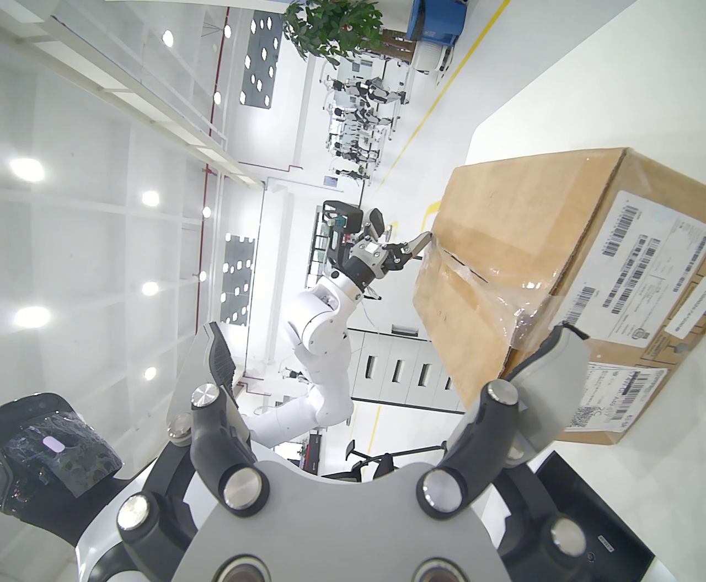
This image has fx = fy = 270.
[request] Could you work out the distance between the spot at pixel 617,486 and the spot at pixel 630,23?
(A) 2 ft
(B) 1 ft
[reply] A
[request] For this image, is the spot at pixel 167,261 less than 7 ft away from the camera?
(A) Yes
(B) No
[reply] B
[request] Tell me how much more distant the spot at pixel 208,232 is than the spot at pixel 630,23.
(A) 31 ft
(B) 18 ft
(C) 89 ft
(D) 53 ft
[reply] B
[request] Work out how far the spot at pixel 167,261 is from the spot at pixel 81,379.
(A) 2 ft
(B) 4 ft
(C) 15 ft
(D) 7 ft
[reply] D
